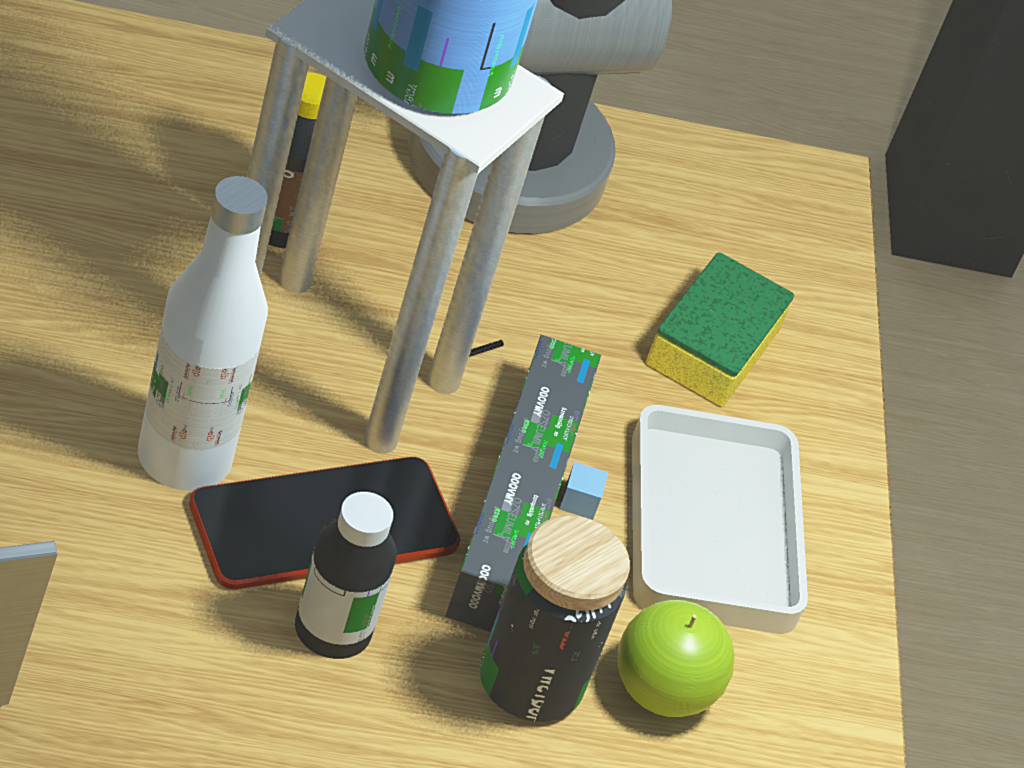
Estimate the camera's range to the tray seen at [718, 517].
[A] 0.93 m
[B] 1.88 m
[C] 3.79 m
[B] 1.88 m
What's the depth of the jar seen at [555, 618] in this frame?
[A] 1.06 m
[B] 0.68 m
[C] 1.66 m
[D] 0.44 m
[C] 1.66 m
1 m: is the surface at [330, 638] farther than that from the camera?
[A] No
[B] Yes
[B] Yes
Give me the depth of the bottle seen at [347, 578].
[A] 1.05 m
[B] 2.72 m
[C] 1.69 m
[C] 1.69 m
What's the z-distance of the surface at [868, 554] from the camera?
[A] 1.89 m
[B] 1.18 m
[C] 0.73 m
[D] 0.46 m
[A] 1.89 m
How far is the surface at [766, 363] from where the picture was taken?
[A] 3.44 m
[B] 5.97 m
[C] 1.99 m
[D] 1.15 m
[C] 1.99 m
